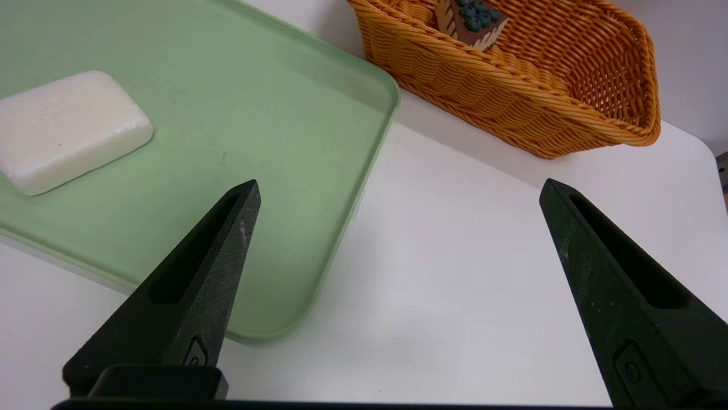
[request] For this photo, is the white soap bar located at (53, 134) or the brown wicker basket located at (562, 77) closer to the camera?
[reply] The white soap bar
